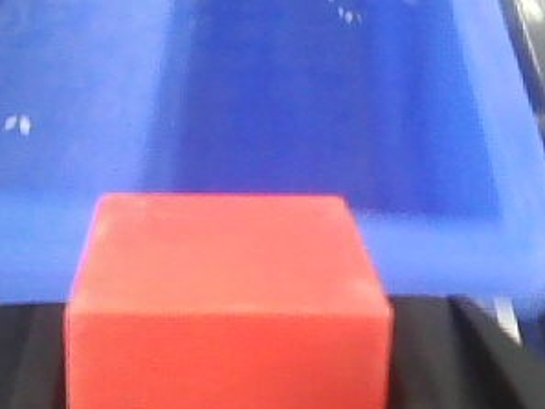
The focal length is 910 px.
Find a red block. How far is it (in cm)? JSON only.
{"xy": [230, 316], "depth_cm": 8.7}
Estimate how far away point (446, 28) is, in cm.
33.9
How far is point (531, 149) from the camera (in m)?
0.278
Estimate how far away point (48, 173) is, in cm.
48.9
